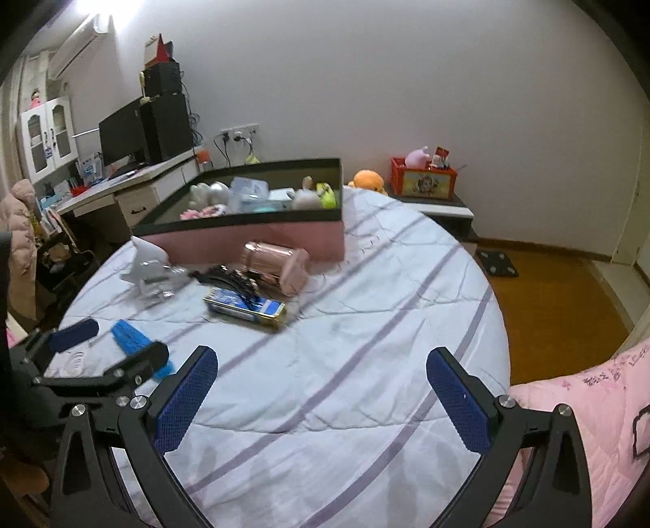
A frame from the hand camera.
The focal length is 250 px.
From the viewpoint, pixel (425, 155) is farther than the marker seen at (132, 338) by approximately 86.4 centimetres.
The distance from the marker seen at (132, 338) to pixel (298, 79) is 133.9 centimetres.
Pixel (231, 154) has a depth from the camera of 125.8 centimetres.
Pixel (471, 441) is at a depth of 6.1 centimetres.
As the crow flies, pixel (425, 155) to pixel (471, 441) is 126.2 centimetres.
Seen from the camera, pixel (298, 79) lies at a depth of 97.8 centimetres.
Pixel (452, 277) sits 22.4 centimetres from the camera.
